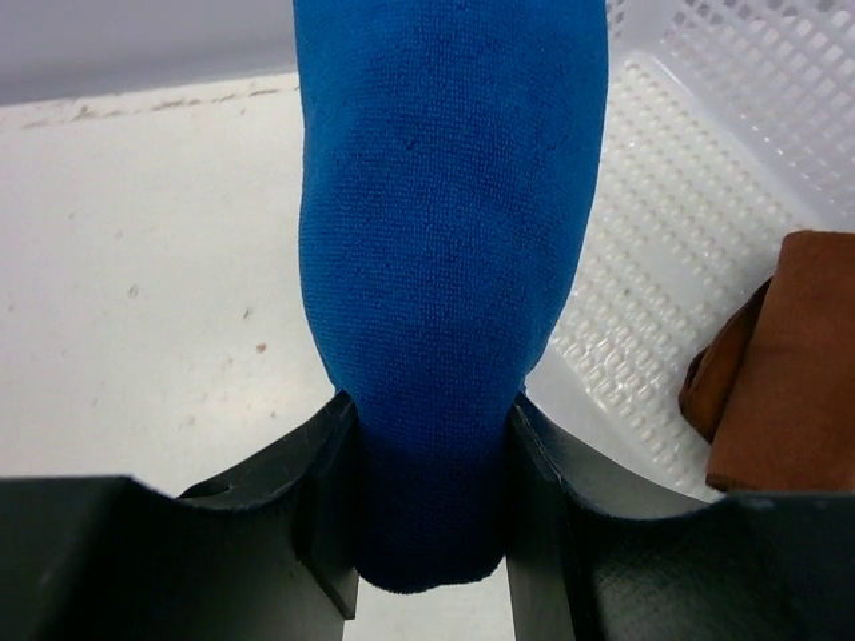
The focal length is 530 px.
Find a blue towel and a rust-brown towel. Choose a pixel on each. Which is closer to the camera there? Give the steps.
Blue towel: pixel (448, 255), depth ≈ 10.2 cm
Rust-brown towel: pixel (780, 366), depth ≈ 27.1 cm
Comparison: 10.2 < 27.1
Closer to the camera: blue towel
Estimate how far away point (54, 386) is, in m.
0.373
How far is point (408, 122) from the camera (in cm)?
10.2
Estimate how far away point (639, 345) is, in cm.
33.1
